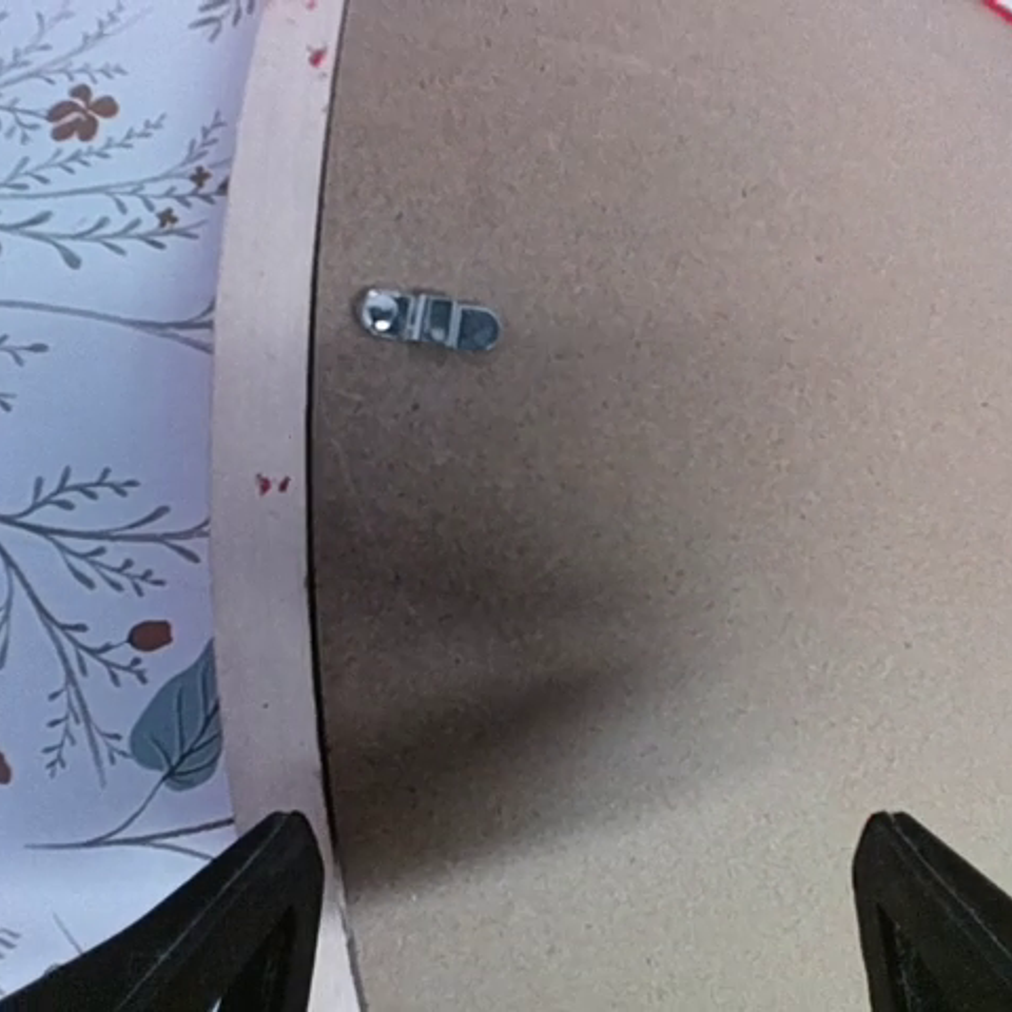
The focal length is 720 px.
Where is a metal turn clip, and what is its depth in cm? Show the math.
Pixel: (429, 321)
Edge pixels: (357, 308), (501, 330)
Size in the image = sqrt((501 - 357)^2 + (330 - 308)^2) = 146 px
Actual size: about 2.7 cm
Depth = focal length * actual size / size in the image = 720 * 2.7 / 146 = 13.3 cm
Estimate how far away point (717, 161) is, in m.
0.155
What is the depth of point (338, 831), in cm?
11.9
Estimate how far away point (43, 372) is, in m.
0.103
